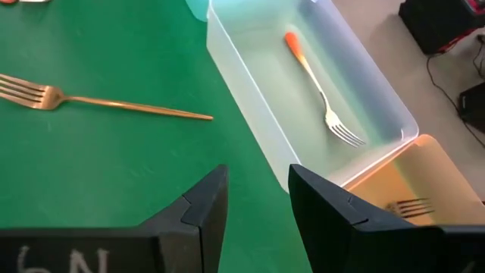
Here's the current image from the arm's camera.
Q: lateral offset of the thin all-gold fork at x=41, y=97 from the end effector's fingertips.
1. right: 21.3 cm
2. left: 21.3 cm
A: 2
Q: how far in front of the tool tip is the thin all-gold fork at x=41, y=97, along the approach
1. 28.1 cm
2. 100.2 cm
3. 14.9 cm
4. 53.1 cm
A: 3
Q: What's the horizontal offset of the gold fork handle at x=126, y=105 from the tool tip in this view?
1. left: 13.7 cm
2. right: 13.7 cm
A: 1
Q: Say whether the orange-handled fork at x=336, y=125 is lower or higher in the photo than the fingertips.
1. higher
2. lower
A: 1
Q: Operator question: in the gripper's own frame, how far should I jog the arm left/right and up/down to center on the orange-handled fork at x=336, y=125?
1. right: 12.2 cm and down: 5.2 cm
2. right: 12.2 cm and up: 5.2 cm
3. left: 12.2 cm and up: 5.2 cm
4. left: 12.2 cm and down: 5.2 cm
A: 1
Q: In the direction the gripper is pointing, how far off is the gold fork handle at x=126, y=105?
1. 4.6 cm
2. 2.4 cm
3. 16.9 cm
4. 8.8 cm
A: 3
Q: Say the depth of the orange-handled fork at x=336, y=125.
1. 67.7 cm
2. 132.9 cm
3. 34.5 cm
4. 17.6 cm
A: 3
